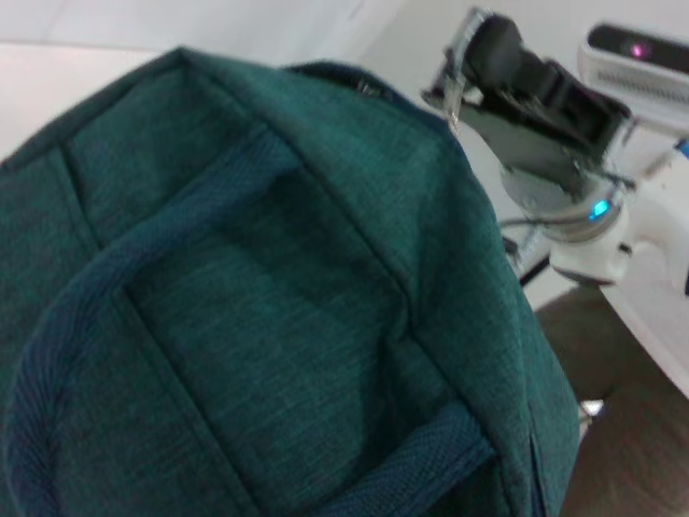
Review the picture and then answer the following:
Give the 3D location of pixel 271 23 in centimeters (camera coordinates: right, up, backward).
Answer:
(-9.3, 33.7, -92.9)

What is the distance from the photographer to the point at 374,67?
5.041 ft

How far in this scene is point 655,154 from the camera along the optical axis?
1523 millimetres

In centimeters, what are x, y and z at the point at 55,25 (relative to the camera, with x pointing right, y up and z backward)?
(-23.5, 19.7, -55.1)

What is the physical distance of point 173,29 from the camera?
2.367 feet

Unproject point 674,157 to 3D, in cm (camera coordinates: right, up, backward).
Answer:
(77.1, 23.8, -151.6)

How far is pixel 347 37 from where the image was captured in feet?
4.297

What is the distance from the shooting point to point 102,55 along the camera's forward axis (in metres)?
0.627

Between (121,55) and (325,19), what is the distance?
535mm

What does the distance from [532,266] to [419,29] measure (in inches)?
24.35

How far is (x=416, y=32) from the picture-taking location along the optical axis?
1.495 metres

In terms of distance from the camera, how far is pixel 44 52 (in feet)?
1.812

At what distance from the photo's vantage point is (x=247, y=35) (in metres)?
0.894

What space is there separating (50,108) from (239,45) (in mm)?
453

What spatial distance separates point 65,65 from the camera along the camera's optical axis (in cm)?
56.1

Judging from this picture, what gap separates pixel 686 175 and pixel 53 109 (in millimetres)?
1448
